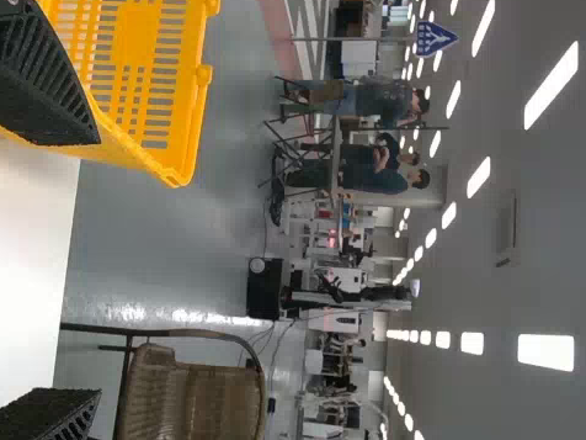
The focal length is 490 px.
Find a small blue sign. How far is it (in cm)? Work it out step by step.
Pixel: (435, 37)
Edge pixels: (416, 37), (452, 43)
Size in pixels = sqrt((452 - 416)^2 + (43 - 37)^2) = 36 px
Actual size: about 42.5 cm
Distance = focal length * actual size / size in pixels = 490 * 42.5 / 36 = 578.5 cm
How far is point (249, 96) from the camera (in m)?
4.309
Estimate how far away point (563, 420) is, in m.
3.728
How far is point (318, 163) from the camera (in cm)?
571.1
